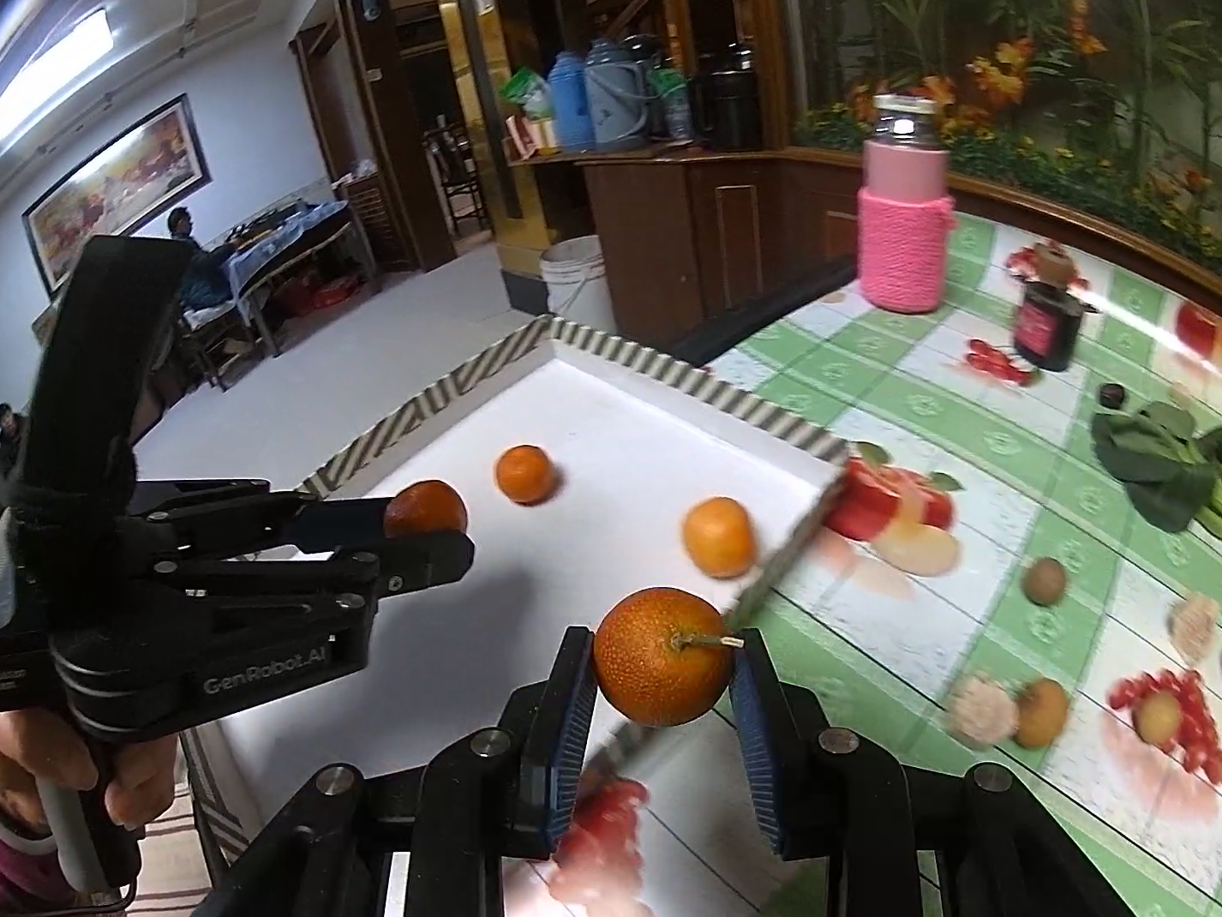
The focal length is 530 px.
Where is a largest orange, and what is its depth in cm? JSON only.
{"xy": [661, 680], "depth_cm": 10.3}
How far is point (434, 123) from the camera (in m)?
3.281
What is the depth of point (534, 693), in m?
0.094
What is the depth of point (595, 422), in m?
0.311
